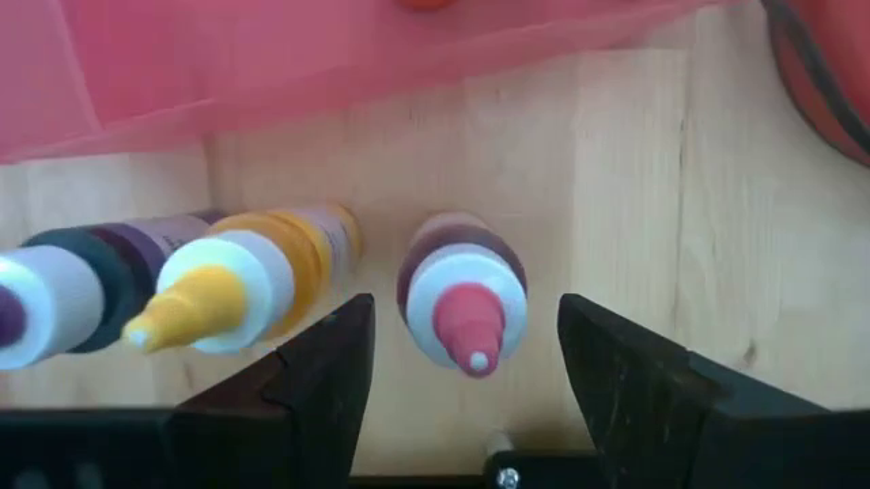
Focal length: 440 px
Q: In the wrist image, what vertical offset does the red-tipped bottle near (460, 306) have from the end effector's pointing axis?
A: Just 1.4 cm up.
